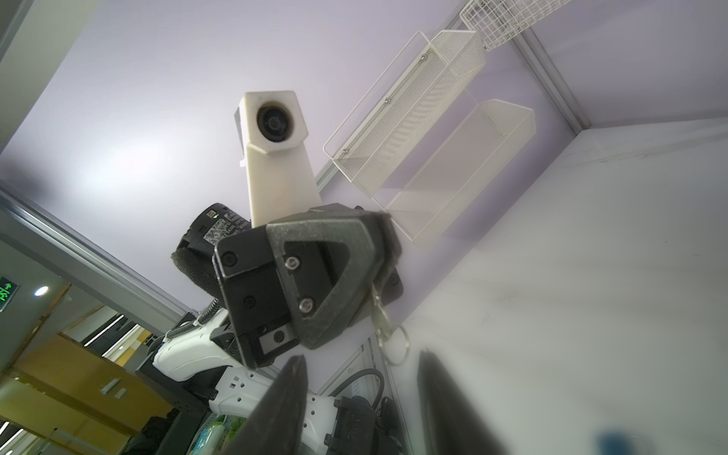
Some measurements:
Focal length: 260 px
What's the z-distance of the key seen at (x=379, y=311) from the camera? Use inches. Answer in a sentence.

The z-distance from the camera to the key seen at (x=379, y=311) is 3.9 inches.

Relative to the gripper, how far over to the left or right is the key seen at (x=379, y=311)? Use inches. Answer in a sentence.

The sideways correction needed to align the end effector with the key seen at (x=379, y=311) is 0.4 inches right.

